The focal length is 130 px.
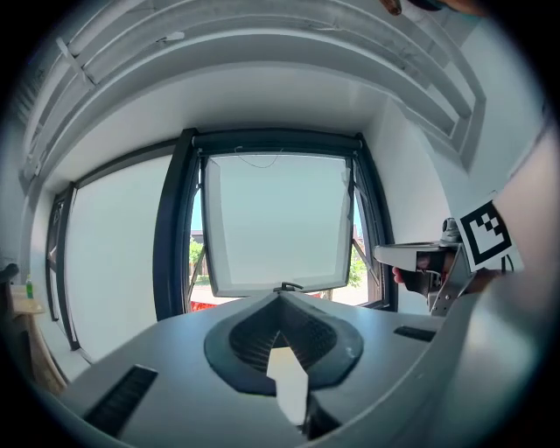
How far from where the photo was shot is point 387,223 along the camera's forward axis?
0.49 metres

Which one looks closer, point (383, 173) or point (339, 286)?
point (383, 173)

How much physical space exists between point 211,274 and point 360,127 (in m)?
1.16

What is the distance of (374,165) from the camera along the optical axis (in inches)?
21.43

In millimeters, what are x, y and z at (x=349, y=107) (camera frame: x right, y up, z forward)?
(320, 541, 455)

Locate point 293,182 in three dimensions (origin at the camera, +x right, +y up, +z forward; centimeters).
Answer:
(6.8, 21.6, 67.8)

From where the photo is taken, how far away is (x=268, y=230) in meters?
0.69

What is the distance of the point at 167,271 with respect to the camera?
0.37m

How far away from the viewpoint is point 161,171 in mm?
587

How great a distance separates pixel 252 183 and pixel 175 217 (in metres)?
0.39

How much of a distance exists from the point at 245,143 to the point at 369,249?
797 mm

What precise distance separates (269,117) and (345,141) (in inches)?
15.57

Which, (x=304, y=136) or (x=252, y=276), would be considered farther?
(x=252, y=276)

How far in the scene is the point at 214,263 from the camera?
0.68 metres

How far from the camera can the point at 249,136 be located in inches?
20.68

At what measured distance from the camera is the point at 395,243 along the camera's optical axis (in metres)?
0.46

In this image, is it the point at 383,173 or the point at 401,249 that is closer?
the point at 401,249

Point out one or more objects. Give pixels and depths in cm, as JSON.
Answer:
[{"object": "sash", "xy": [280, 228], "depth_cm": 69.3}]
